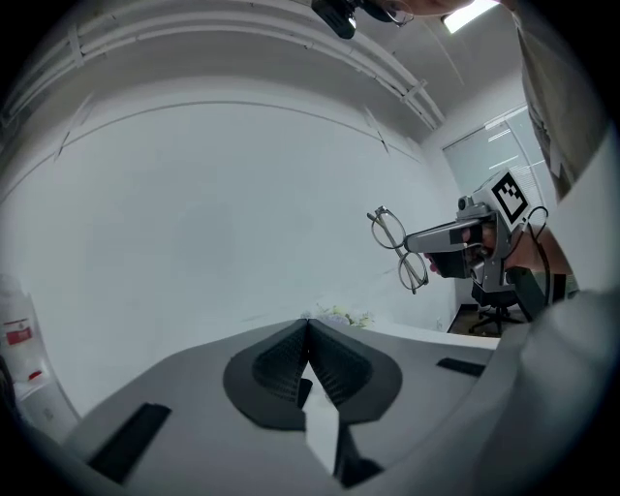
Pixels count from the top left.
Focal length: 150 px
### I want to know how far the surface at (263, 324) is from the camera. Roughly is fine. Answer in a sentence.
The camera sees the surface at (263, 324) at a depth of 0.46 m.

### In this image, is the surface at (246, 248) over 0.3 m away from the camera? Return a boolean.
True

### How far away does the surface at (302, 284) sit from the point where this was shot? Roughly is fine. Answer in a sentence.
The z-distance from the camera to the surface at (302, 284) is 0.55 m.

